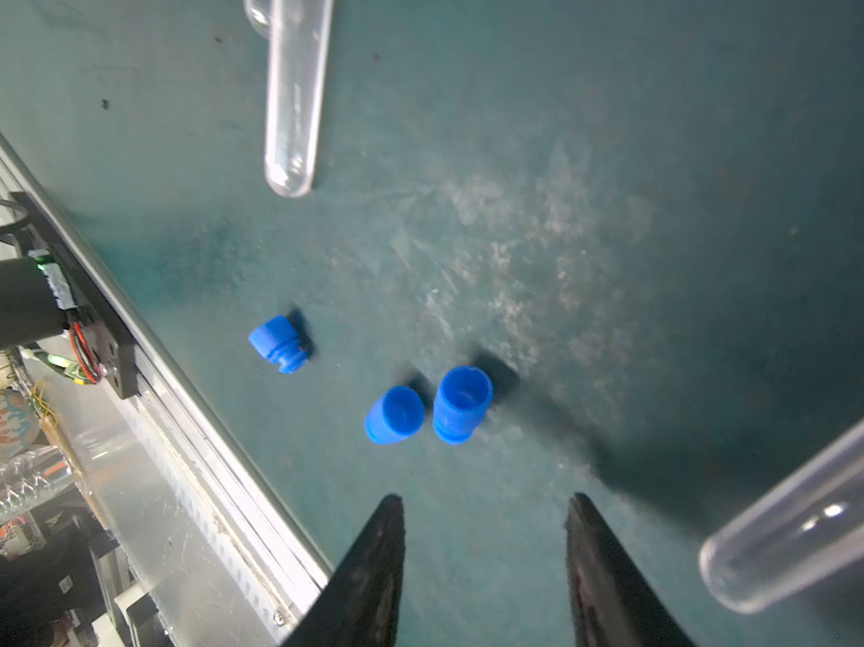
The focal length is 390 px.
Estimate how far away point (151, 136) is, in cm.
19.2
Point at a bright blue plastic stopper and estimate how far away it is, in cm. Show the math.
Pixel: (397, 416)
Edges: (378, 400), (412, 435)
Apparent size = sqrt((412 - 378)^2 + (435 - 400)^2) = 49 px
Physical size: about 1.5 cm
Depth = focal length * physical size / apparent size = 390 * 1.5 / 49 = 11.9 cm
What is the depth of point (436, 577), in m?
0.159
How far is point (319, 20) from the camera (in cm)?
11.5
